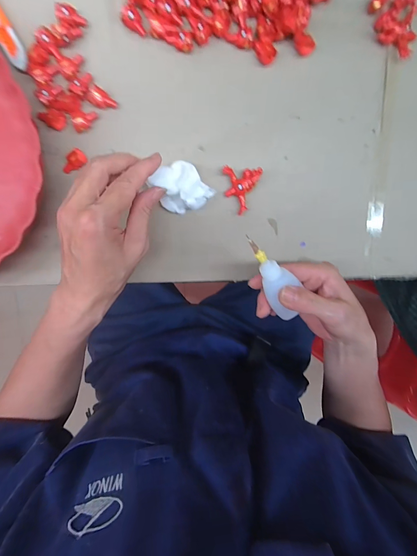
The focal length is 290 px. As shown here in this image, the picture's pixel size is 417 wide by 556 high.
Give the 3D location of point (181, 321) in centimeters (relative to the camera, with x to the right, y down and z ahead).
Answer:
(-4.4, 7.1, 47.1)

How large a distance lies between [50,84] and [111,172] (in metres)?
0.15

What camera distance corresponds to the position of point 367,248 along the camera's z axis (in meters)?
0.33

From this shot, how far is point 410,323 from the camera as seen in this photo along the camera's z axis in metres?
0.64

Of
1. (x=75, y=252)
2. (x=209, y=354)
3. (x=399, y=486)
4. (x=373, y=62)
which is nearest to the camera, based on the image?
(x=75, y=252)

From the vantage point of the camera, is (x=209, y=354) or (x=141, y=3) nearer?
(x=141, y=3)

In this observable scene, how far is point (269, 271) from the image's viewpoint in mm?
249

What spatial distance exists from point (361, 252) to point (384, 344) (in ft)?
1.65

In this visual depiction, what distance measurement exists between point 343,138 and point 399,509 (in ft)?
1.11

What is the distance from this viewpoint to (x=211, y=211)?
31.0 centimetres

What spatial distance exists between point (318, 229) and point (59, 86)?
0.997 feet

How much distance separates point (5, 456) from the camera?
0.808 ft

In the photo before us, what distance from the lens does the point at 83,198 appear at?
21.0 centimetres

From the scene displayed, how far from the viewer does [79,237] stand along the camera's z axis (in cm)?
20.9

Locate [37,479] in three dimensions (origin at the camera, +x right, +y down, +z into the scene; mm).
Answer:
(-133, 156, 223)

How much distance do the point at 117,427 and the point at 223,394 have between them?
10.7 cm

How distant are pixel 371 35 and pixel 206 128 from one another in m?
0.19

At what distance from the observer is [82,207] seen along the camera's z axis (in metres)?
0.21

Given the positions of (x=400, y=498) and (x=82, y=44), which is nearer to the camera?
(x=400, y=498)

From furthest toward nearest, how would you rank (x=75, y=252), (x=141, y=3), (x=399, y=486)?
(x=141, y=3) → (x=399, y=486) → (x=75, y=252)

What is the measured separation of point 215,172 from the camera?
0.30 m

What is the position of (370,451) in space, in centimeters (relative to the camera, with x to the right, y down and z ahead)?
(16.1, 17.3, 28.6)
